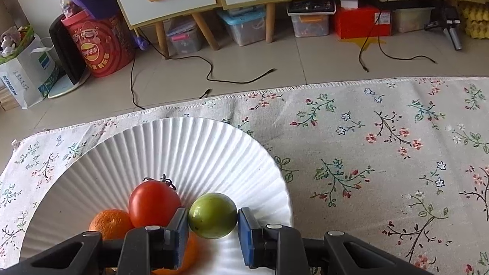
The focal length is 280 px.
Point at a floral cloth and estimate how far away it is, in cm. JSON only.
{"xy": [409, 166], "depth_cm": 19.0}
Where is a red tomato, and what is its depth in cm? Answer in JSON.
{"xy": [154, 200], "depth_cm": 18.6}
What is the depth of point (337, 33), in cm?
96.3
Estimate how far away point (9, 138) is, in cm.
118.7
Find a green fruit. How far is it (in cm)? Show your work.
Location: (213, 214)
Endpoints: (212, 193), (212, 239)
Span in the image = 239 - 193 = 46 px
True span ≈ 2.3 cm
Depth = focal length * true span / span in the image = 280 * 2.3 / 46 = 14.0 cm
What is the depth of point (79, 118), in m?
1.06
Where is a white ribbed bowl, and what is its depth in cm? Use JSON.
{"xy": [205, 156], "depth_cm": 21.7}
